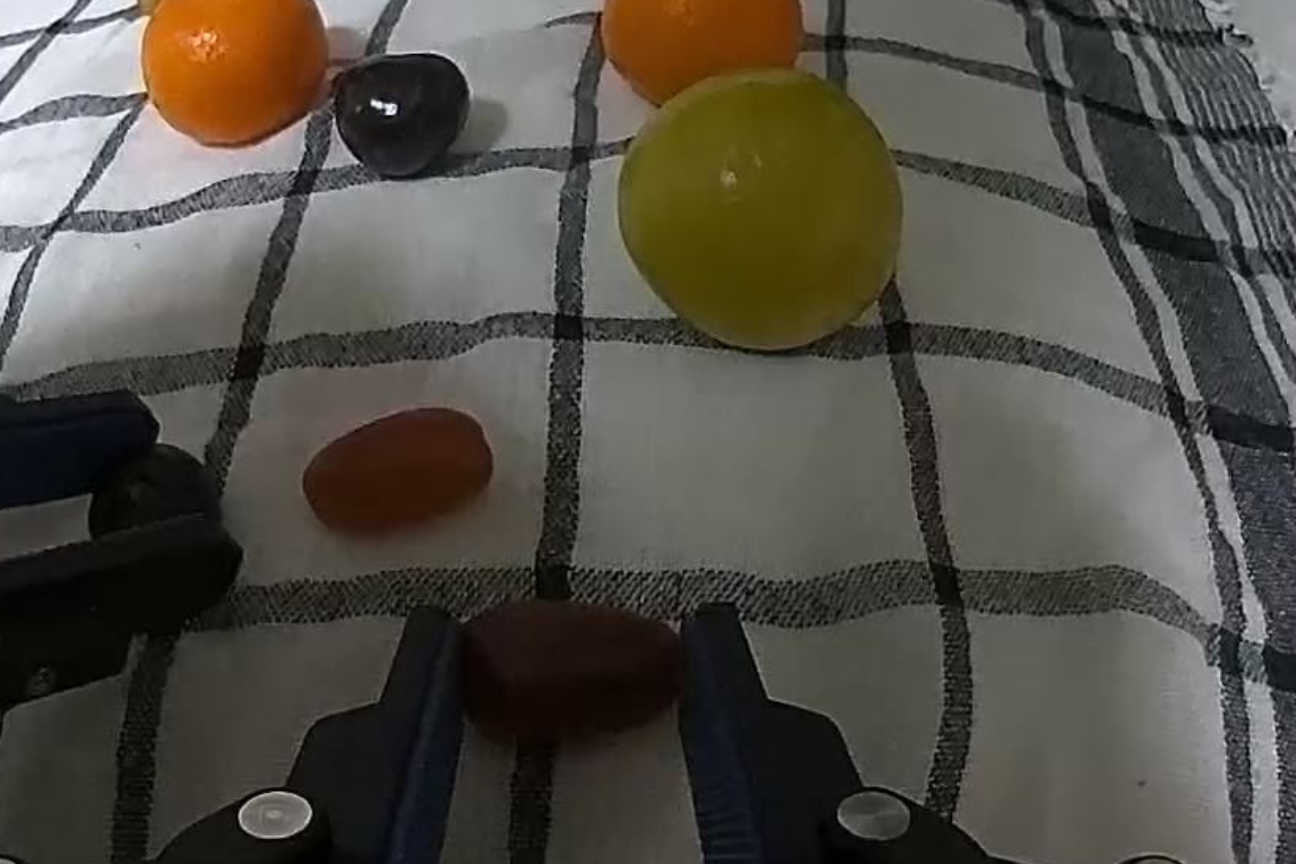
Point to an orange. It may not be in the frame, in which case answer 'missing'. x=702, y=16
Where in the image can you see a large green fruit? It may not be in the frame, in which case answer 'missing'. x=757, y=208
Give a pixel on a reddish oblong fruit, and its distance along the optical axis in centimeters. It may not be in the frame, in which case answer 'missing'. x=398, y=469, 14.7 cm
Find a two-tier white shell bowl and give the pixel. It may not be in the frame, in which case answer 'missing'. missing
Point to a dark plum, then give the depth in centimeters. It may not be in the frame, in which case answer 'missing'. x=402, y=111, 19.6 cm
